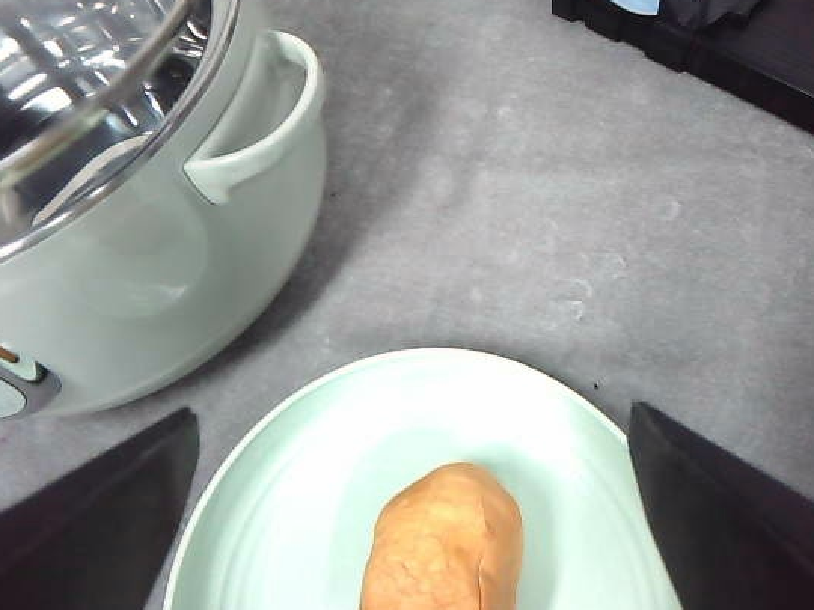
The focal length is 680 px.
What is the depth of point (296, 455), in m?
0.302
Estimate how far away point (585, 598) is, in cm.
26.1
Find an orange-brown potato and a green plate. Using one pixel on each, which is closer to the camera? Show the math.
Orange-brown potato: at (446, 553), depth ≈ 22.6 cm
Green plate: at (272, 553), depth ≈ 28.9 cm
Comparison: 22.6 < 28.9
Answer: orange-brown potato
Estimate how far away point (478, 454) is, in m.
0.296
